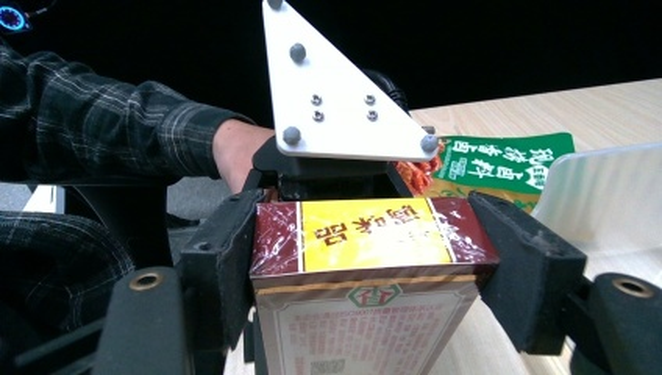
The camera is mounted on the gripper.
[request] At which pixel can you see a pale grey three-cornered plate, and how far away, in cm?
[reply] (336,94), 13.4 cm
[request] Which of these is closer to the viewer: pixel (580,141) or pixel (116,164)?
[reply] pixel (116,164)
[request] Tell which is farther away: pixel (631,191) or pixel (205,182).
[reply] pixel (205,182)
